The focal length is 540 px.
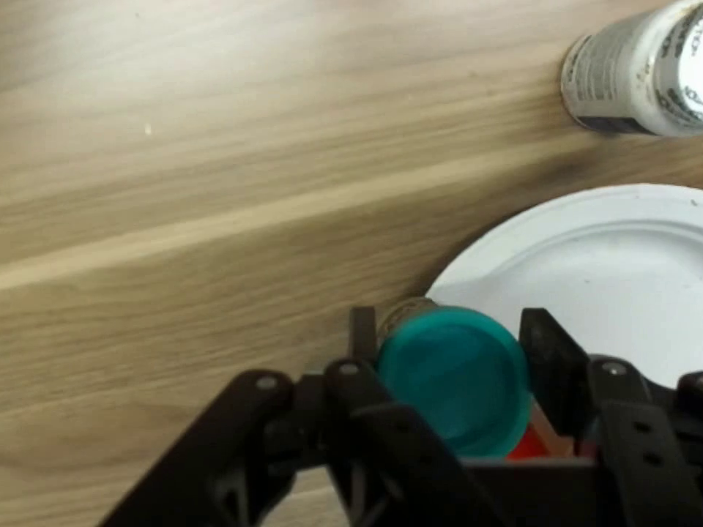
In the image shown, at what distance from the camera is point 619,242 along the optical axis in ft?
0.850

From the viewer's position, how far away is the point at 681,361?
28.3 cm

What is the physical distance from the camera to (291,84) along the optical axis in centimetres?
24.2

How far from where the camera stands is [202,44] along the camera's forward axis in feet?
0.775

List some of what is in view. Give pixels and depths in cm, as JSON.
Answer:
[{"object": "teal lid", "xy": [456, 381], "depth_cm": 16.4}]

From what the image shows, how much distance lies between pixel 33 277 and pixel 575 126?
269 millimetres

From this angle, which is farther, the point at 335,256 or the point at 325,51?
the point at 335,256

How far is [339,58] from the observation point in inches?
9.42

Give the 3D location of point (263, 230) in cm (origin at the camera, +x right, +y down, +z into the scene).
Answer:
(-4.2, -1.6, 25.9)

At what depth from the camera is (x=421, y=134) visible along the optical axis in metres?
0.249

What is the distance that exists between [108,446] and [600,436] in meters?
0.269

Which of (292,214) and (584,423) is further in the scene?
(292,214)

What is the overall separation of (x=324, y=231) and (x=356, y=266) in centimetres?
2.3

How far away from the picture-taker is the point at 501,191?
25.7 cm

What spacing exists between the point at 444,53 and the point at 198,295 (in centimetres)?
16.3

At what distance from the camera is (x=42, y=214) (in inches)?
10.02

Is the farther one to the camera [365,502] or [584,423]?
[584,423]

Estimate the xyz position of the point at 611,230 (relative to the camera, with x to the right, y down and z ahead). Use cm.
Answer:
(12.3, -1.6, 25.4)
